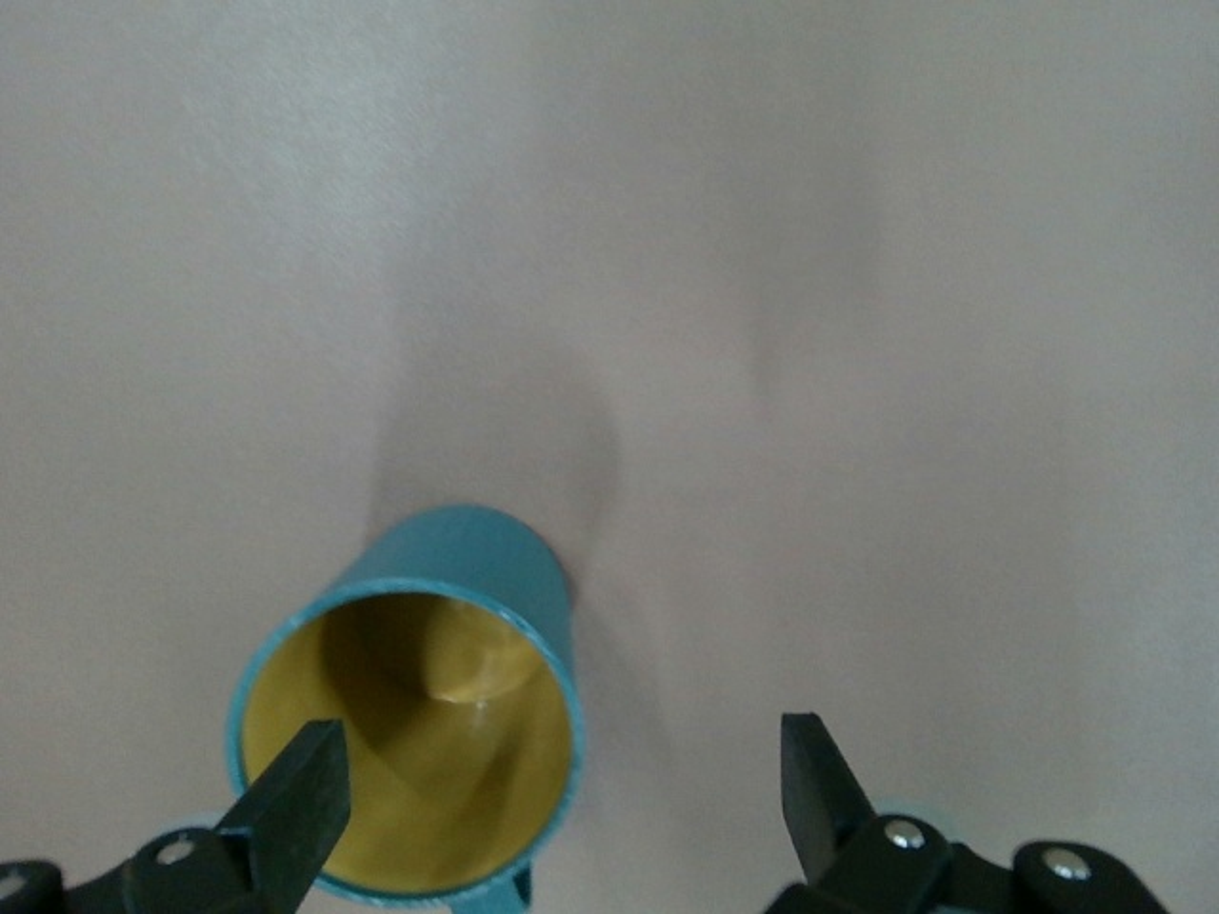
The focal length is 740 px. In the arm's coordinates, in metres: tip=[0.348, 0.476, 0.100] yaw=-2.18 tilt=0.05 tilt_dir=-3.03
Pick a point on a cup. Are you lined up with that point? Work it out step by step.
Cup: pixel (469, 568)
Where the gripper would land: (566, 713)
Offset right in the picture ≈ -0.023 m
Offset up in the picture ≈ 0.029 m
Picture right, in the arm's axes = (cos(yaw), sin(yaw)) = (cos(-2.18), sin(-2.18)) = (-0.572, -0.820)
Picture up, in the arm's axes = (-sin(yaw), cos(yaw)) = (0.820, -0.572)
Move = offset right * picture right + offset up * picture up = -0.023 * (-0.572, -0.820) + 0.029 * (0.820, -0.572) = (0.037, 0.002) m
Goal = tip + move = (0.348, 0.476) + (0.037, 0.002) = (0.385, 0.478) m
Length of the move = sqrt(0.037^2 + 0.002^2) = 0.037 m
Lined up (within 0.02 m)? 0.037 >= 0.02, so no
